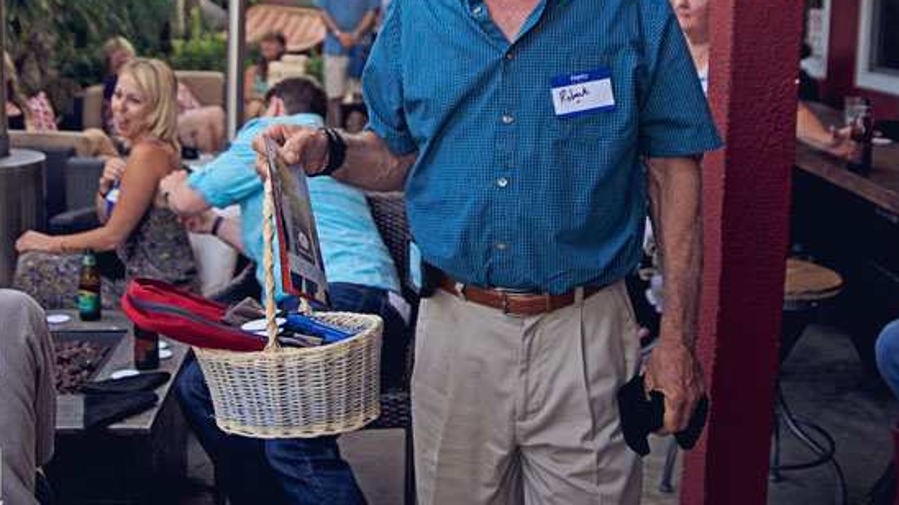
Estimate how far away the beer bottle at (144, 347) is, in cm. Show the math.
Edge pixels: (146, 329), (146, 370)
Actual size ~ 10.7 cm
Size in pixels = 370 - 329 = 41 px
Focal length ~ 1050 px
Depth = focal length * actual size / size in pixels = 1050 * 10.7 / 41 = 274.0 cm
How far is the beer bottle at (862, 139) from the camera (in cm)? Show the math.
Edge pixels: (860, 96), (862, 172)
Actual size ~ 26.5 cm
Size in pixels = sqrt((862 - 860)**2 + (172 - 96)**2) = 76 px
Depth = focal length * actual size / size in pixels = 1050 * 26.5 / 76 = 366.1 cm
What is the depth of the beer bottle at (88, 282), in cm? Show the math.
Edge pixels: (88, 252), (88, 320)
Actual size ~ 21.0 cm
Size in pixels = 320 - 252 = 68 px
Depth = focal length * actual size / size in pixels = 1050 * 21.0 / 68 = 324.3 cm
